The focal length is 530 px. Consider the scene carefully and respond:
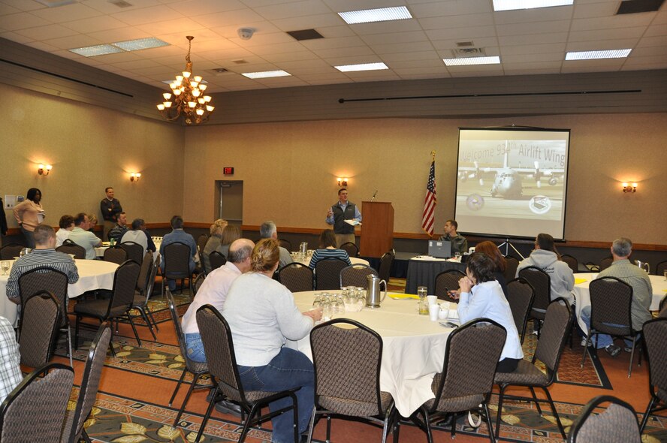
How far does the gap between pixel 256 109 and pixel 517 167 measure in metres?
6.60

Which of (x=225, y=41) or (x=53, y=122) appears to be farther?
(x=53, y=122)

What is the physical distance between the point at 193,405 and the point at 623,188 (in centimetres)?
987

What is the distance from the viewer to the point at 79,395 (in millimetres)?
2346

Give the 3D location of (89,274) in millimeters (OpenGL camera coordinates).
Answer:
(-2567, -558, -5539)

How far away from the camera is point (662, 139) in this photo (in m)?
10.5

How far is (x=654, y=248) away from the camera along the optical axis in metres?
10.5

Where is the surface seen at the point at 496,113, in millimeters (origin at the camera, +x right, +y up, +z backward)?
(3462, 2294, -11195)

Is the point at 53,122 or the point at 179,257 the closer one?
the point at 179,257

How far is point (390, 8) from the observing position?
7.51 m

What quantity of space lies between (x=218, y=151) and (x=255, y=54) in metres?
4.91

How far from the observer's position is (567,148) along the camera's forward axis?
423 inches

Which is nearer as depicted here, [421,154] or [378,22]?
[378,22]

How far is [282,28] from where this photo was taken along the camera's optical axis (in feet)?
27.7

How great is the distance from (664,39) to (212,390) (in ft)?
28.0

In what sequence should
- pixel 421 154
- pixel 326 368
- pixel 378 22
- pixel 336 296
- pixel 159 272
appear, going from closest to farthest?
pixel 326 368
pixel 336 296
pixel 378 22
pixel 159 272
pixel 421 154

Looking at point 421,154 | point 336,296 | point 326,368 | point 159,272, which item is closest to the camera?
point 326,368

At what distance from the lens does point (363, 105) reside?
40.7 feet

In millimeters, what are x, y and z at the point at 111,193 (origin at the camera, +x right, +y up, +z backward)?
(-5087, 646, -12055)

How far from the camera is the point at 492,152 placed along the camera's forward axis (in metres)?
11.2

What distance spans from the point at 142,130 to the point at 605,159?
35.5ft

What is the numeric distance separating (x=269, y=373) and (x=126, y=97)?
11129 millimetres

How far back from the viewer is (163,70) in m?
11.5
